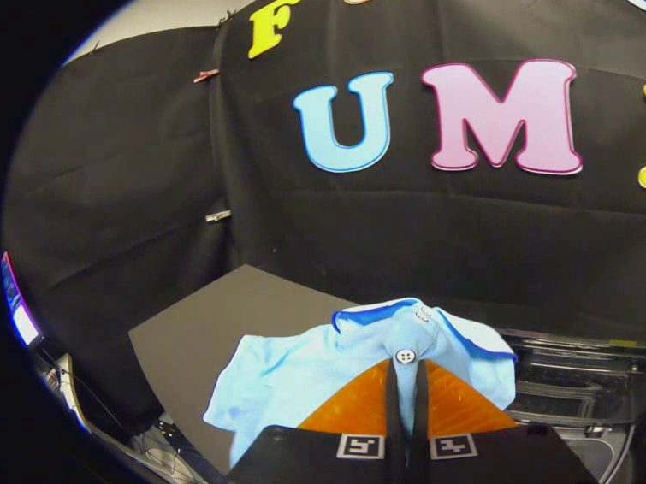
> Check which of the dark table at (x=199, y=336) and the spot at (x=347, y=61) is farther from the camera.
the spot at (x=347, y=61)
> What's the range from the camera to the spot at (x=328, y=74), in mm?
about 674 millimeters
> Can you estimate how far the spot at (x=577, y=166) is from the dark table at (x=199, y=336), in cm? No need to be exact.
about 87 centimeters
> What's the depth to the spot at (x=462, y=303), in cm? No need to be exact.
about 75 centimeters
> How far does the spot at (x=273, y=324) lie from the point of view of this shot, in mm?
about 419 millimeters
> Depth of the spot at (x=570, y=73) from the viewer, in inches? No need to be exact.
about 12 inches
